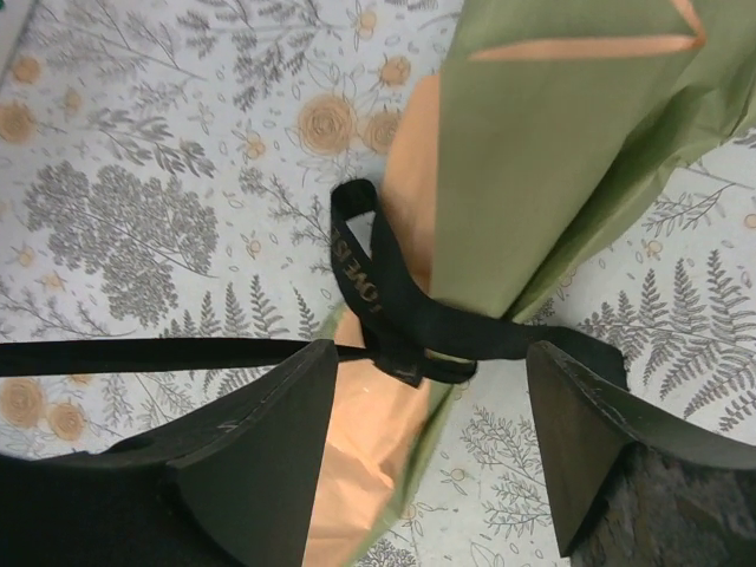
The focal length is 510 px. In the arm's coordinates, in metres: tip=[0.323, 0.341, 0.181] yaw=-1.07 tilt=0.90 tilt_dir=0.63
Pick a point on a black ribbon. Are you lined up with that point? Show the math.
Black ribbon: at (416, 330)
Spot straight below the gripper: (468, 329)
Offset right in the image ≈ -0.024 m
Offset up in the image ≈ 0.000 m
Image right, in the arm's axes = (cos(yaw), sin(yaw)) = (cos(-1.07), sin(-1.07)) = (0.480, -0.877)
Image up, in the arm's axes = (-sin(yaw), cos(yaw)) = (0.877, 0.480)
Move = offset right * image right + offset up * image up = -0.024 * (0.480, -0.877) + 0.000 * (0.877, 0.480) = (-0.012, 0.021) m
Goal = tip + move = (0.323, 0.341) + (-0.012, 0.021) = (0.311, 0.362) m
Distance to move = sqrt((-0.012)^2 + 0.021^2) = 0.024 m
Lined up (within 0.02 m)? 0.024 >= 0.02, so no
